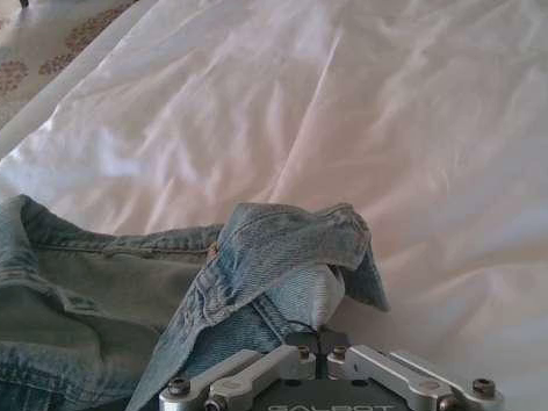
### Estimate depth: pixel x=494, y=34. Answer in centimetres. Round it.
approximately 58 cm

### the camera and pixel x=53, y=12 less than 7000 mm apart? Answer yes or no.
yes

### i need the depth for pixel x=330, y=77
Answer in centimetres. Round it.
approximately 60 cm

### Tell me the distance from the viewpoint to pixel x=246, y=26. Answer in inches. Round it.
approximately 31 in

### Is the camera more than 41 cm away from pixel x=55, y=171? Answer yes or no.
yes

